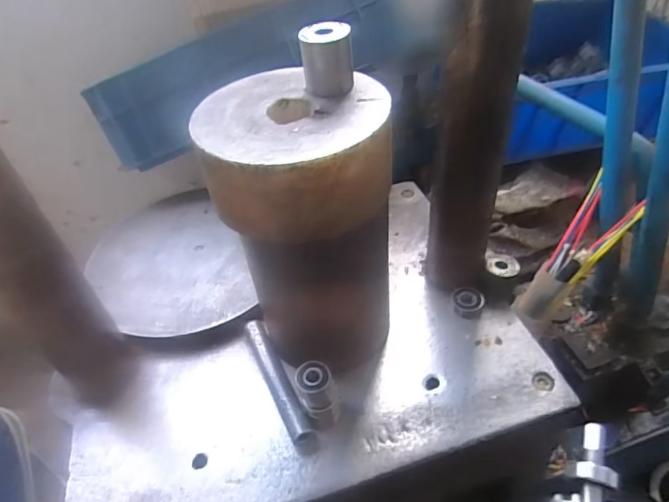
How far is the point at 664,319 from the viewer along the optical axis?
1.876ft

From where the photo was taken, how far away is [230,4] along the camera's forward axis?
599mm

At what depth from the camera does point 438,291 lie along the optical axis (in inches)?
20.82

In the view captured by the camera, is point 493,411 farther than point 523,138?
No

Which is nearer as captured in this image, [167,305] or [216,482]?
[216,482]

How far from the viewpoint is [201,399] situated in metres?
0.461

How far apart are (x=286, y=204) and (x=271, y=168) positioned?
0.092 ft

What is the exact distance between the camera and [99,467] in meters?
0.414

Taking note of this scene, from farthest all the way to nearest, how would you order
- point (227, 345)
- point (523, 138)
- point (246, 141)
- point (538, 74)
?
point (538, 74)
point (523, 138)
point (227, 345)
point (246, 141)

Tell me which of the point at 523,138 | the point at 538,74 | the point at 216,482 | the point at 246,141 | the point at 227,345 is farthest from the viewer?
the point at 538,74

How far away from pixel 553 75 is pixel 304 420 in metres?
0.811

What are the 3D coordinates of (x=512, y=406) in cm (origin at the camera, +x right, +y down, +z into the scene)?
(16.2, 14.1, 42.8)

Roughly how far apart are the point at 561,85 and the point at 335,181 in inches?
22.48

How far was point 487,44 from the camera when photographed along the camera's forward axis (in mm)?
349

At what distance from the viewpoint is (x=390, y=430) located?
42.2cm

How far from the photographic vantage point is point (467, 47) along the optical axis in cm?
35.6

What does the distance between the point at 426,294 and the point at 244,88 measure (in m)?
0.293

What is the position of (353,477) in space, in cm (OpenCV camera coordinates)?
(1.6, 19.0, 39.4)

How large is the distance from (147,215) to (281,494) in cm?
41.7

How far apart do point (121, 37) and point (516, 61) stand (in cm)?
67.8

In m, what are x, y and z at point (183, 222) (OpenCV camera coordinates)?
(-0.199, -0.037, 0.620)

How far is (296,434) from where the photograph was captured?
40.8 cm
